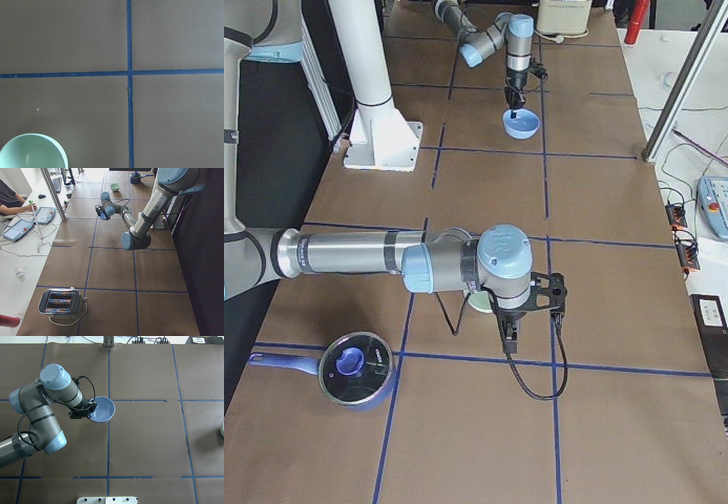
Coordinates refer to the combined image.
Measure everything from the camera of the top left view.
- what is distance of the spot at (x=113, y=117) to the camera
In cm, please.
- Close to 37.9 cm.
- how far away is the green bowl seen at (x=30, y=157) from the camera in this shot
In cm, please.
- It's roughly 38.0 cm from the lens.
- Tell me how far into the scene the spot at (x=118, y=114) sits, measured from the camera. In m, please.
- Somewhere near 0.379 m.
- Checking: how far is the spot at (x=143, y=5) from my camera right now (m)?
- Around 0.392 m.
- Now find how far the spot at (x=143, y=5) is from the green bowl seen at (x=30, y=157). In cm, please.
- The distance is about 40.2 cm.
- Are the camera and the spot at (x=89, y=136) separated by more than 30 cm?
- Yes
